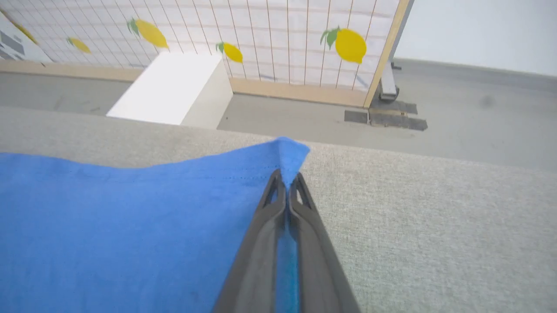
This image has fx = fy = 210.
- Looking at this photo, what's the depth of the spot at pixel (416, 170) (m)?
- 0.185 metres
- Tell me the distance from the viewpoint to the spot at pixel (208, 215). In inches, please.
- 5.9 inches
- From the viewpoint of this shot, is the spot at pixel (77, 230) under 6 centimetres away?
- no
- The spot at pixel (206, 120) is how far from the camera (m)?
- 0.641 metres
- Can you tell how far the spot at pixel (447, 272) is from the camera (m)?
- 0.133 metres
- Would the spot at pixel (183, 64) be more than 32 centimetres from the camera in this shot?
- yes
